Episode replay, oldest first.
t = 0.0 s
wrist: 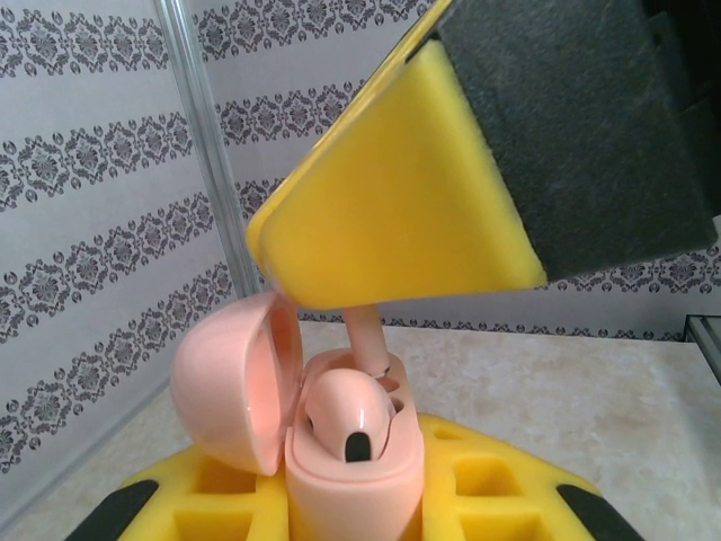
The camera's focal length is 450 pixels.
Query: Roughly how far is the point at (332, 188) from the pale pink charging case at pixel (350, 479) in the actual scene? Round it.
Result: 4 centimetres.
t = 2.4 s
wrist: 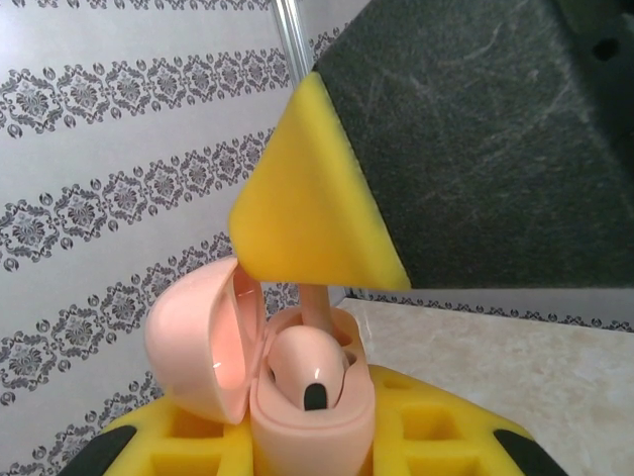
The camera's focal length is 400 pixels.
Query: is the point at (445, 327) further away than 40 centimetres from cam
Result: Yes.
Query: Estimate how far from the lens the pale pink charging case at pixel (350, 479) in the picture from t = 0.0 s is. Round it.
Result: 6 centimetres.
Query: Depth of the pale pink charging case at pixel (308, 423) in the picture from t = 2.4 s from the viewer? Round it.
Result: 6 centimetres.
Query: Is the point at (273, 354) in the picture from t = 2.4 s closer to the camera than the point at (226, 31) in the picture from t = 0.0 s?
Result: Yes.
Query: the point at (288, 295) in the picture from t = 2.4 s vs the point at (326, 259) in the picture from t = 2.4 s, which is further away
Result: The point at (288, 295) in the picture from t = 2.4 s.
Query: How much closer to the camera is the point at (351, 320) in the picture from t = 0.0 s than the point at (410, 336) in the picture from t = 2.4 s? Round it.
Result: 58 centimetres.
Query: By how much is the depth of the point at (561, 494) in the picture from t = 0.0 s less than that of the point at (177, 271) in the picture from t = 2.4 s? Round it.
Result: 52 centimetres.
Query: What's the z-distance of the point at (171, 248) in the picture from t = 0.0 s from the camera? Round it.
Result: 72 centimetres.
